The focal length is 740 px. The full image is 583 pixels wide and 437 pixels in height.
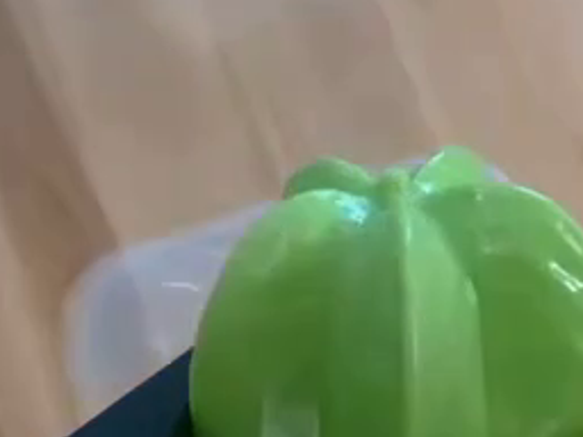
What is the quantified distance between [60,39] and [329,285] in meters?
0.285

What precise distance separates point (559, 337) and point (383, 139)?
0.773 ft

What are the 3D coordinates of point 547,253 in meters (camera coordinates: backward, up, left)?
(-0.078, -0.004, -0.028)

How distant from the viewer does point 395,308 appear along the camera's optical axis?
0.241 ft

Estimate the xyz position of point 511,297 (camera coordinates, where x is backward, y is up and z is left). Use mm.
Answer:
(-77, -8, -23)

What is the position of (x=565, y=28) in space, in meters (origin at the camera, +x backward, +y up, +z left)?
(-0.307, 0.080, -0.115)

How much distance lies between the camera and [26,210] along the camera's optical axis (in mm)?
319

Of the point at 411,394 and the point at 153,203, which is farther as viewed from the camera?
the point at 153,203

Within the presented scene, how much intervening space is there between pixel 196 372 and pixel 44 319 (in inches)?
9.70

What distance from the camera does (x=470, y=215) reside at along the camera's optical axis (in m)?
0.080

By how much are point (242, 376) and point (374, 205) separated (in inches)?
0.94

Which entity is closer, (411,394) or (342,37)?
(411,394)

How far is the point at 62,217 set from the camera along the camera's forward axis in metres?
0.317

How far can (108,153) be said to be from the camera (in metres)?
0.319

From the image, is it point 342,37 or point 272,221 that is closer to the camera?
point 272,221

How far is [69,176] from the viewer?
0.319 meters

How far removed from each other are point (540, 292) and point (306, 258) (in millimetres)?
25

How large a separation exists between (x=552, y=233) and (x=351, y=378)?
2.7cm

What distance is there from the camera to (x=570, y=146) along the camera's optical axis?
0.299m

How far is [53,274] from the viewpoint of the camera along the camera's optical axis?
12.34 inches

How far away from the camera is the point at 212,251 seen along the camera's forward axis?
308 mm
